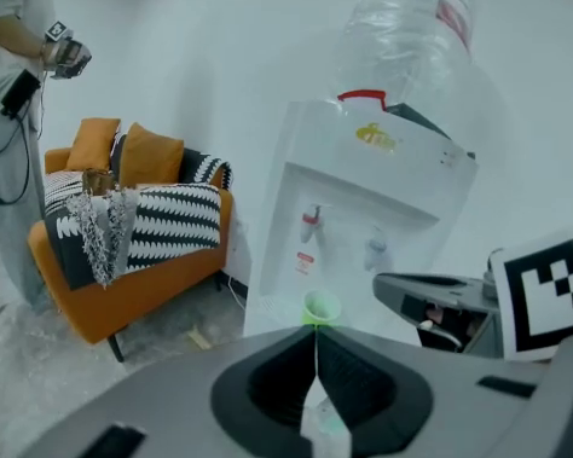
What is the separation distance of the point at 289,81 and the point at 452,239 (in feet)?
2.467

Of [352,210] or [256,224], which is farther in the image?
[256,224]

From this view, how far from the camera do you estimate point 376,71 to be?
0.220 metres

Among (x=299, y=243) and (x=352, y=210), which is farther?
(x=299, y=243)

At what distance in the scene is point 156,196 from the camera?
484 millimetres

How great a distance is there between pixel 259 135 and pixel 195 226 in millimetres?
396

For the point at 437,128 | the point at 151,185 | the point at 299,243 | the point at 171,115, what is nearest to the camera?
the point at 437,128

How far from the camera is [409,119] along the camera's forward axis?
193mm

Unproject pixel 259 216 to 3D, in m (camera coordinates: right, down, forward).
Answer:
(-0.111, -0.049, 0.745)

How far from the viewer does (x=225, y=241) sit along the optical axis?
846mm

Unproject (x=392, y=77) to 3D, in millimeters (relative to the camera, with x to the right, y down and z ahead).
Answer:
(155, -244, 210)

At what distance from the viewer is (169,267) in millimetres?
595

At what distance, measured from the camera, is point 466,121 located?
1.053ft

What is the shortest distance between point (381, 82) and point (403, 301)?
32.0cm

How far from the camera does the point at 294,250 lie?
35.3 cm

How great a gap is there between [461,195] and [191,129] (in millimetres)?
1044

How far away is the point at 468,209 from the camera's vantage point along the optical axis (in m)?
0.371

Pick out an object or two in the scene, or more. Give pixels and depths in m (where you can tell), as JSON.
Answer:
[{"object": "cup", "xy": [319, 311], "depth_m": 0.333}, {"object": "thin pale packet", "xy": [328, 451]}]
